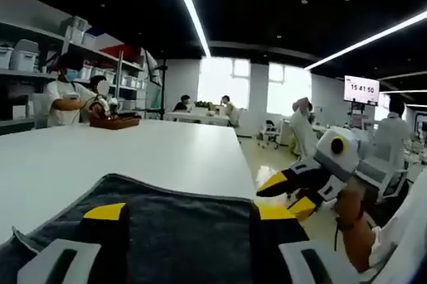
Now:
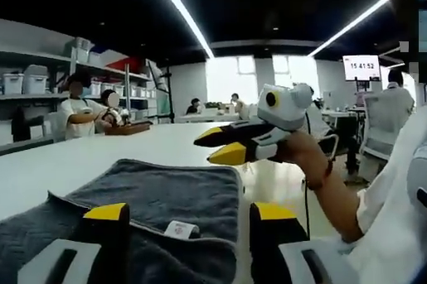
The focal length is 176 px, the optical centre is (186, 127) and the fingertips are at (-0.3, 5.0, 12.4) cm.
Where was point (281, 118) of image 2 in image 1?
[342, 168]
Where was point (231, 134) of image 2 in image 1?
[293, 181]
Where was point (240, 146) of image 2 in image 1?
[310, 202]
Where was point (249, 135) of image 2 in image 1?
[310, 183]
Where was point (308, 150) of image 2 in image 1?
[349, 194]
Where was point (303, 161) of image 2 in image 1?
[344, 204]
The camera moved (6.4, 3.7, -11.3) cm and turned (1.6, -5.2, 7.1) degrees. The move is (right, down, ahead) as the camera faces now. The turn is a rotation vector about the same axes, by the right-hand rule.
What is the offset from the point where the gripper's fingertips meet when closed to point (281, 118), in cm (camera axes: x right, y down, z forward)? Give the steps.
Match in image 1: (342, 168)
Lens distortion: too large to triangulate
Estimated depth ≈ 23.8 cm
Right of the camera ≈ 14.3 cm
Down from the camera ≈ -1.3 cm
Offset = (right, down, depth) − fingertips = (14.3, -1.3, 23.8) − (-0.3, 5.0, 12.4) = (14.6, -6.3, 11.4) cm
Would the fingertips close on that exact spot? no
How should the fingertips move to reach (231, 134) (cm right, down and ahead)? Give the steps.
Match in image 1: (293, 181)
Lens distortion: too large to triangulate
Estimated depth ≈ 26.9 cm
Right of the camera = (x − centre x) × depth / focal length = (231 − 186) × 26.9 / 176 = 6.9 cm
Down from the camera = (y − centre y) × depth / focal length = (134 − 127) × 26.9 / 176 = 1.1 cm
Offset = (right, down, depth) − fingertips = (6.9, 1.1, 26.9) − (-0.3, 5.0, 12.4) = (7.2, -3.9, 14.5) cm
Would the fingertips close on that exact spot? no
